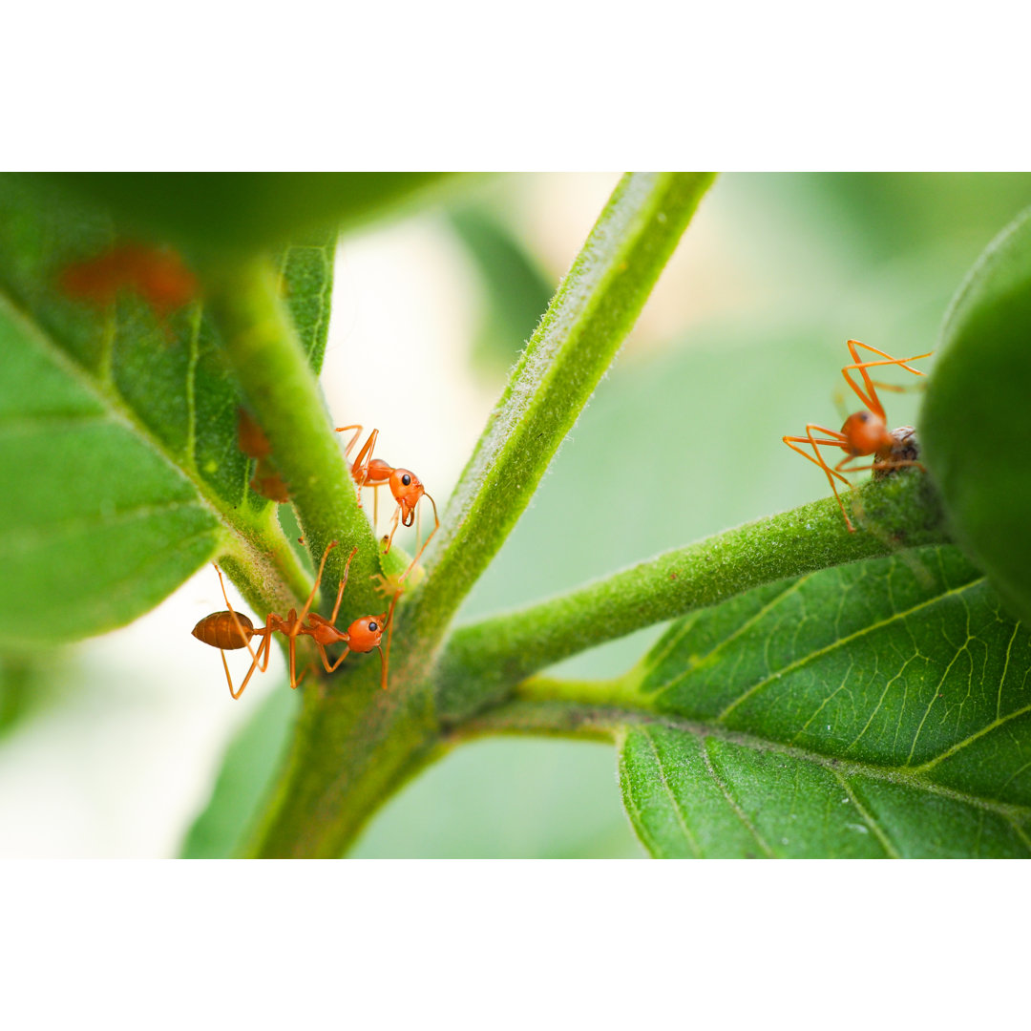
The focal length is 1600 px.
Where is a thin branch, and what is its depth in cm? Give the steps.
Pixel: (681, 587)
Endpoints: (437, 678), (932, 496)
Size in the image = √((932 − 437)² + (678 − 496)²) = 527 px
Actual size ≈ 2.4 cm
Depth = focal length × actual size ÷ size in the image = 1600 × 2.4 ÷ 527 = 7.3 cm
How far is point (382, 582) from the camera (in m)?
0.072
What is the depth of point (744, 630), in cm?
8.0
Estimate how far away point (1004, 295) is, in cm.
5.9
